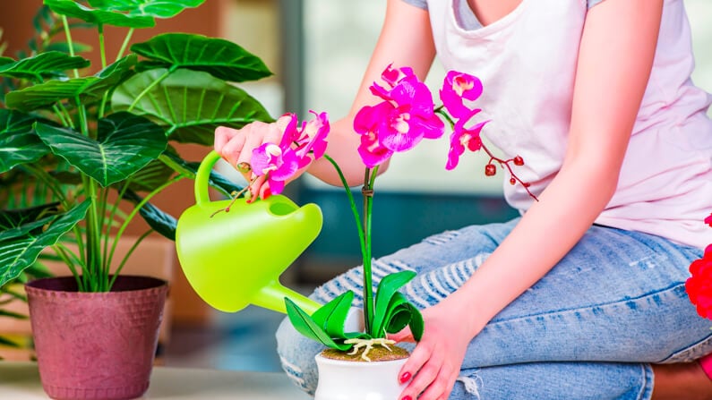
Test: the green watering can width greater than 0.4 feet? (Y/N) Y
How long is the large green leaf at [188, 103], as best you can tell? around 1.0 feet
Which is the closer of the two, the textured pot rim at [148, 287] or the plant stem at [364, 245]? the plant stem
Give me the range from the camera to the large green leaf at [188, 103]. around 9.1 feet
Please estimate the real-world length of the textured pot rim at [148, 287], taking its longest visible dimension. around 0.9 feet
